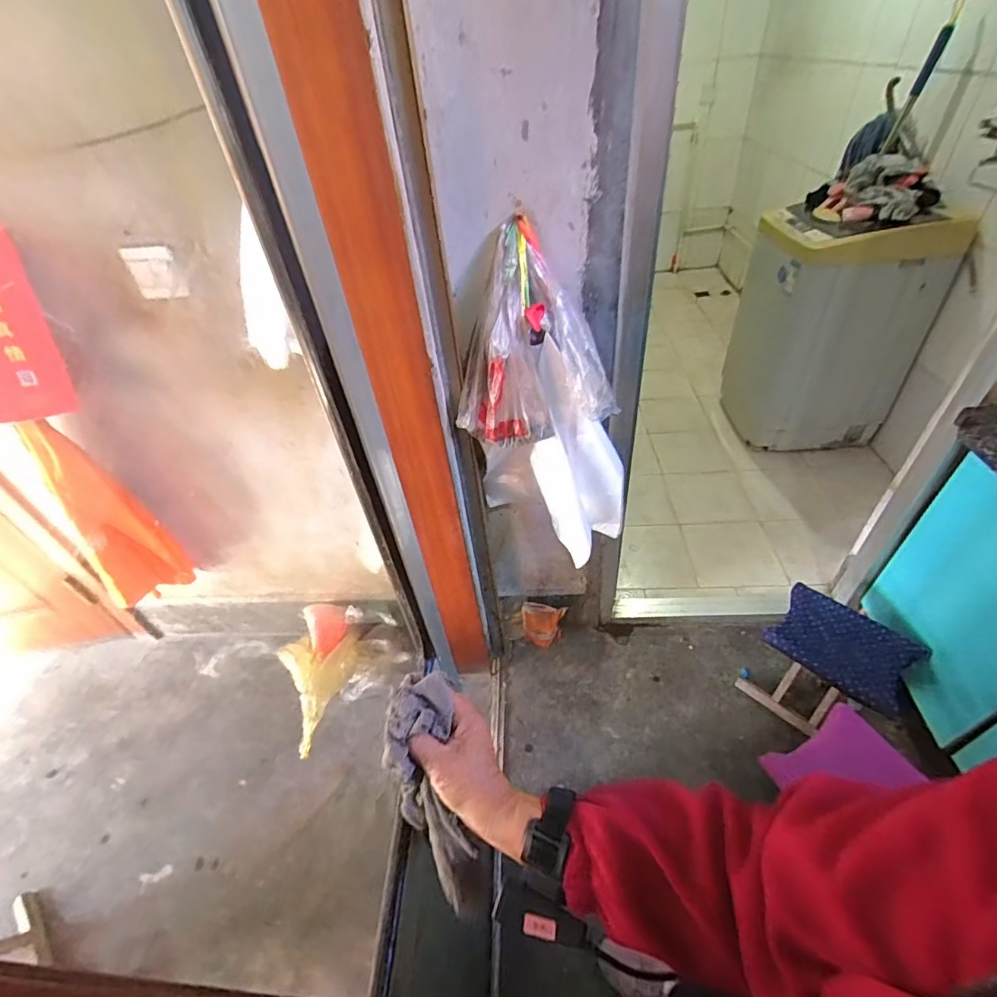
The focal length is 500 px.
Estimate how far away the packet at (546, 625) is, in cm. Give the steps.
Endpoints: (543, 603), (543, 648)
Physical size ≈ 13.4 cm
Apparent size = 648 - 603 = 45 px
Distance from the camera = focal length * physical size / apparent size = 500 * 13.4 / 45 = 148.9 cm
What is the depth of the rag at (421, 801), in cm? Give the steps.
Endpoints: (419, 673), (457, 916)
Physical size ≈ 21.9 cm
Apparent size = sqrt((457 - 419)^2 + (916 - 673)^2) = 246 px
Distance from the camera = focal length * physical size / apparent size = 500 * 21.9 / 246 = 44.5 cm
